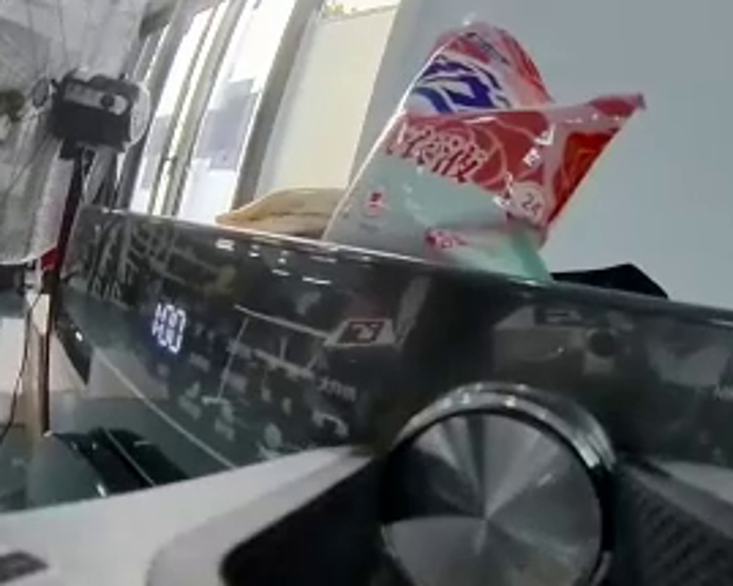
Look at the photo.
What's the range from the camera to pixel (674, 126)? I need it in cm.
66.0
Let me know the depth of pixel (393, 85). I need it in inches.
44.3
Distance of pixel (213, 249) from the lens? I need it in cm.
16.5
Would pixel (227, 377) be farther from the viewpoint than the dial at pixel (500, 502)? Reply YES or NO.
YES.
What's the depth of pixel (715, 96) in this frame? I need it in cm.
59.9
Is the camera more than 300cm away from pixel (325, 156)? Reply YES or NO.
NO.
